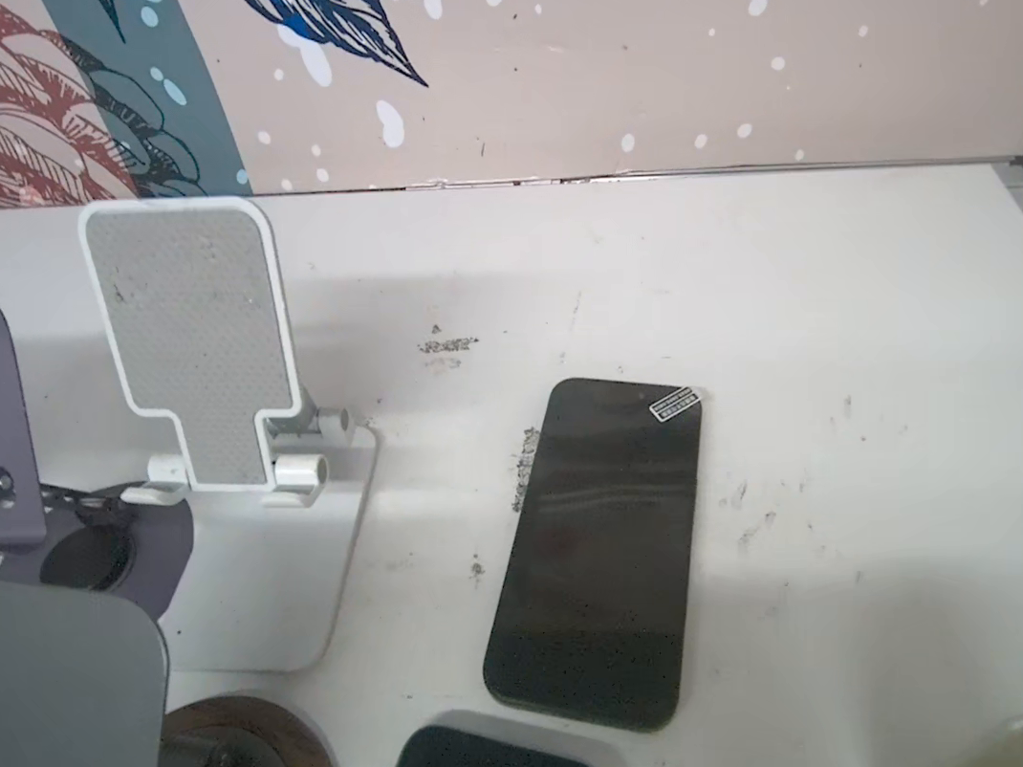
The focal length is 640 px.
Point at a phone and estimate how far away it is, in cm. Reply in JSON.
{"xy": [584, 648], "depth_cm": 23.8}
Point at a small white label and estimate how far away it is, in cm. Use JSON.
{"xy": [680, 397], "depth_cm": 30.0}
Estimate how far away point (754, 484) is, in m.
0.283
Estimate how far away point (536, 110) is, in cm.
43.6
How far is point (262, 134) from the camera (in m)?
0.451
